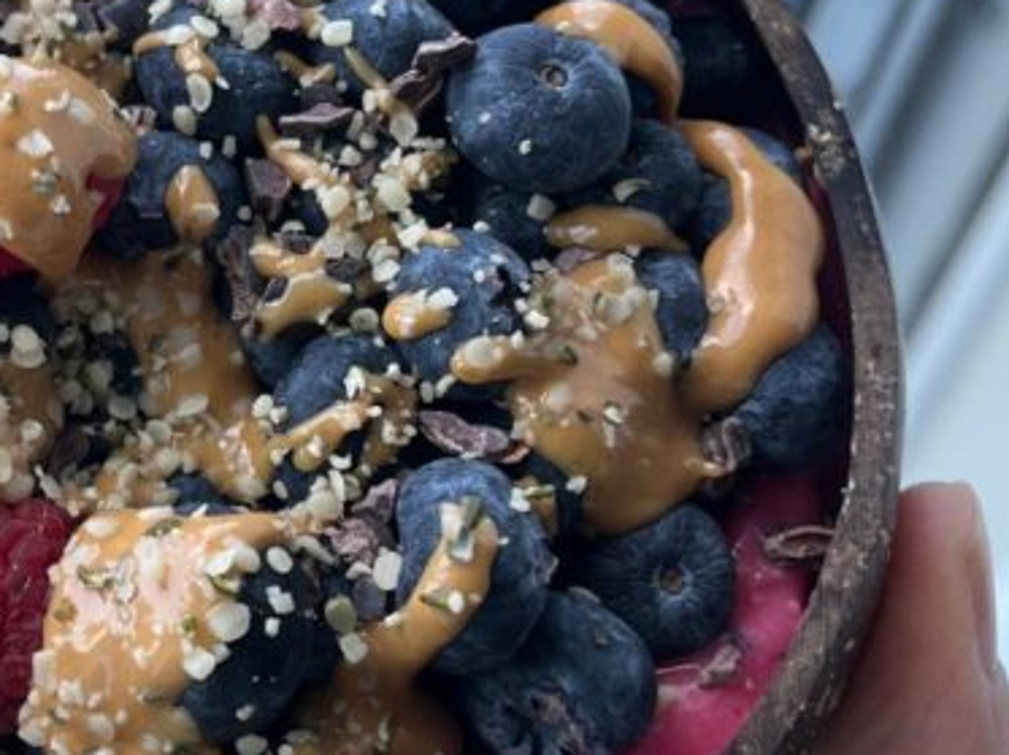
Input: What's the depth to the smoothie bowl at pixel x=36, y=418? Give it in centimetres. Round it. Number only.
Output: 26
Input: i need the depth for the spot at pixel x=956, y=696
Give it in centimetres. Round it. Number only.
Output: 29
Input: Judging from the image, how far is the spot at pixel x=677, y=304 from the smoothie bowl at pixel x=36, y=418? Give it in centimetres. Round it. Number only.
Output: 5
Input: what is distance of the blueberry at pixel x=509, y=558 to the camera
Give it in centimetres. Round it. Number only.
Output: 25
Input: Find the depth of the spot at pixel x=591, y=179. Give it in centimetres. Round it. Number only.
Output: 27
